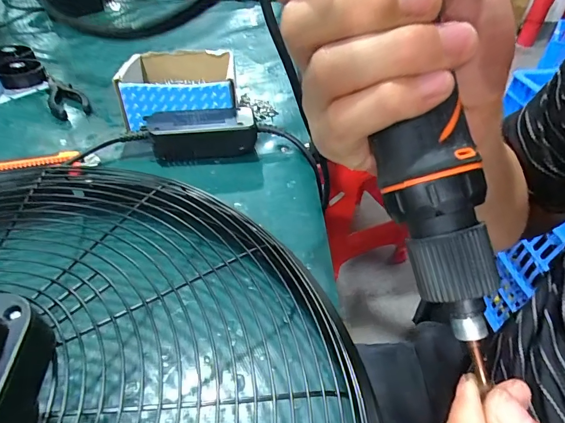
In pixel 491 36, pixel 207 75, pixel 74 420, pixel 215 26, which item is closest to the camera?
pixel 491 36

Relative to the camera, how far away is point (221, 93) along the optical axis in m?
0.43

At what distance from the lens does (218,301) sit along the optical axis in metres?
0.30

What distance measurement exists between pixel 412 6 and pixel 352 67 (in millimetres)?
27

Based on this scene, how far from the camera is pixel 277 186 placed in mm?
397

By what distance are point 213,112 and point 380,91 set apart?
0.33 metres

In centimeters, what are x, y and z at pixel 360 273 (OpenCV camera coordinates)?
(26.2, 20.9, 124.9)

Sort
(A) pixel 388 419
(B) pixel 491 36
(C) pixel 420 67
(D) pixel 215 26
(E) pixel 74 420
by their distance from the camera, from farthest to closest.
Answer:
(D) pixel 215 26 → (A) pixel 388 419 → (E) pixel 74 420 → (B) pixel 491 36 → (C) pixel 420 67

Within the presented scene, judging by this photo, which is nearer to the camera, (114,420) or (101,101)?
(114,420)

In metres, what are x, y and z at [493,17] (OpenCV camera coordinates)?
(0.087, -0.080, 0.152)

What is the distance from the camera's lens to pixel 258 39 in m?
0.74

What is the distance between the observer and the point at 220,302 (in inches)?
11.74

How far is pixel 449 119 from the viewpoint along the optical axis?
140mm

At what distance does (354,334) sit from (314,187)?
80.5 cm

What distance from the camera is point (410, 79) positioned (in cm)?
13.1

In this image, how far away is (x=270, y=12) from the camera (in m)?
0.24

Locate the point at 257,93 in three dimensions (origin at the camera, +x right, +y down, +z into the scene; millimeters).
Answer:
(-38, -176, 553)

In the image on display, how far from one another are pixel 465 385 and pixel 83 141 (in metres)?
0.47

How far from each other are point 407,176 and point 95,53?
29.32 inches

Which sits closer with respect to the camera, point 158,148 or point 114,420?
point 114,420

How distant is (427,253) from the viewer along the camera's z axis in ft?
0.49

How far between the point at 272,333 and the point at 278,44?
209 mm

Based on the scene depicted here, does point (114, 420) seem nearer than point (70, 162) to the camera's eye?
Yes
